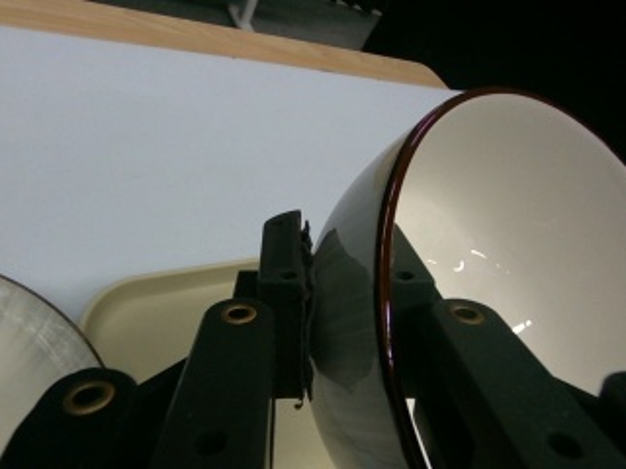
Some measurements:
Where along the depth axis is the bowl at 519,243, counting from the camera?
18.0 cm

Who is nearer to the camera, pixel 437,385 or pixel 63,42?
Pixel 437,385

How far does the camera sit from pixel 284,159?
35.2 cm

